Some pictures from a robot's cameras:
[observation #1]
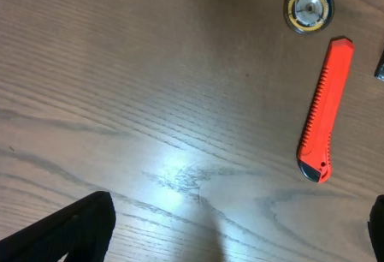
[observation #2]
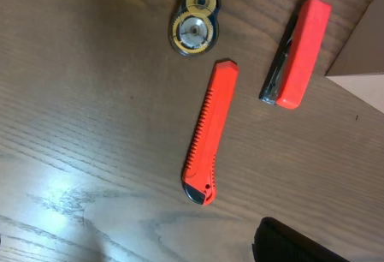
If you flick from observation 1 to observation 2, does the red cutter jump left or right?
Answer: left
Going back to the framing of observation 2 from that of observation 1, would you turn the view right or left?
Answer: right
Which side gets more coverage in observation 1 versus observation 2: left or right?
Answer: left
